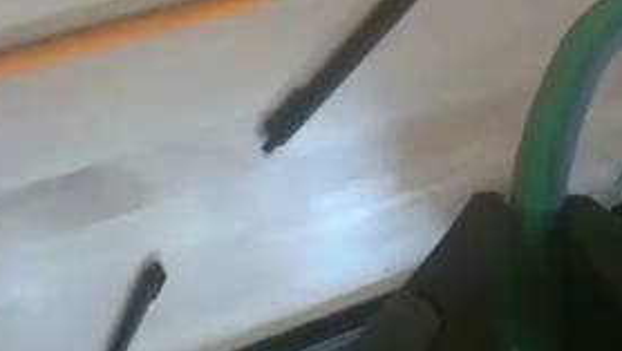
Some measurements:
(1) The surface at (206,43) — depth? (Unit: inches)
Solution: About 12 in
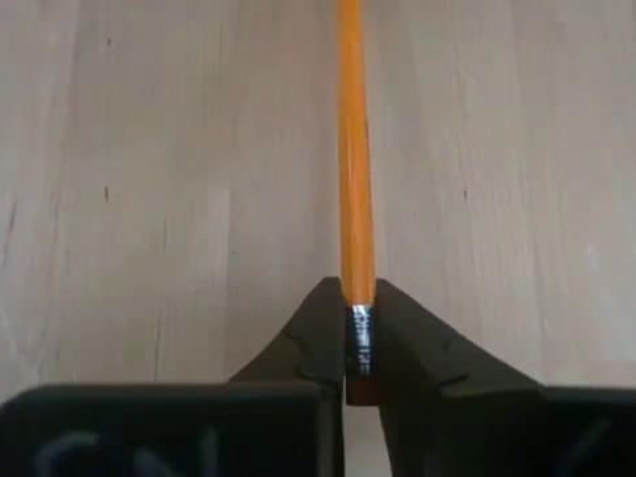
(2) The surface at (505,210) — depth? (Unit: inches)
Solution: About 5 in
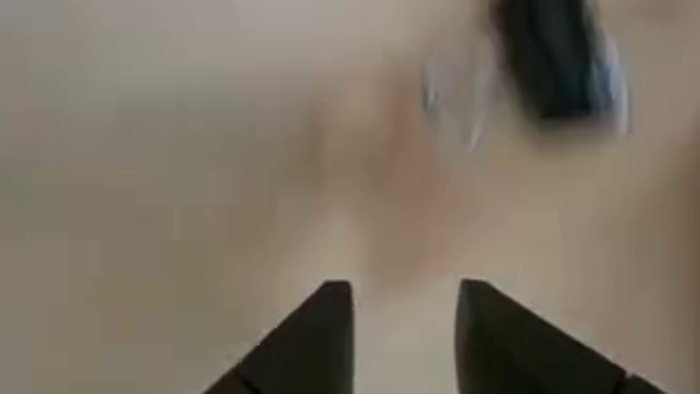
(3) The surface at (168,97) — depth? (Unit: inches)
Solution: About 4 in
